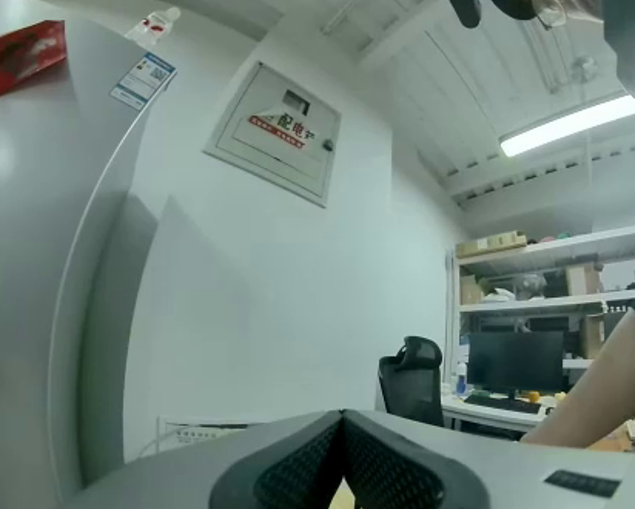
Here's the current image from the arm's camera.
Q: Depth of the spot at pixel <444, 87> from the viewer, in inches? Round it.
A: Its depth is about 57 inches.
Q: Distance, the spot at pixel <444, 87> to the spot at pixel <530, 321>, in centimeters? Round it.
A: Around 219 centimeters.
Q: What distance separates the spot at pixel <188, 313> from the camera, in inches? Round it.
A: About 22 inches from the camera.
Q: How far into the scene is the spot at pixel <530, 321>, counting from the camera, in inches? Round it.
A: Its depth is about 64 inches.
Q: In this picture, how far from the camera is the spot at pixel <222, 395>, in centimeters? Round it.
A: It's roughly 55 centimeters from the lens.
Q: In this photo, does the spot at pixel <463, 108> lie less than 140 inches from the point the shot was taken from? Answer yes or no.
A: yes
